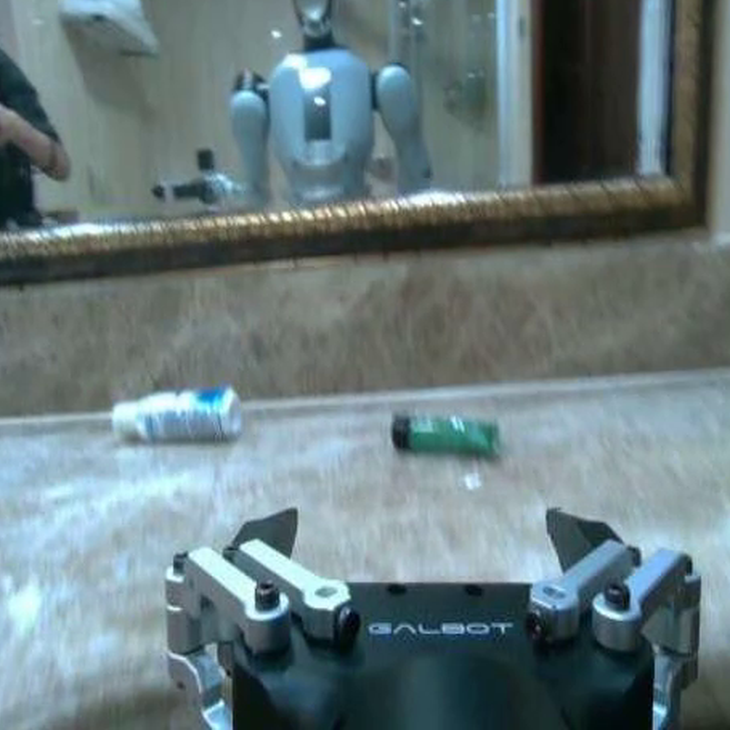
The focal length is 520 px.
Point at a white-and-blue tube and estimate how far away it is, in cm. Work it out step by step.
Pixel: (177, 416)
Endpoints: (111, 421), (241, 413)
Apparent size = sqrt((241 - 111)^2 + (421 - 413)^2) = 130 px
Real size ≈ 14.7 cm
Depth = focal length * real size / apparent size = 520 * 14.7 / 130 = 58.8 cm
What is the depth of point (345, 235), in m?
0.616
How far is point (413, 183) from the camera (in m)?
0.630
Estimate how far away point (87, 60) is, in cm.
65.8
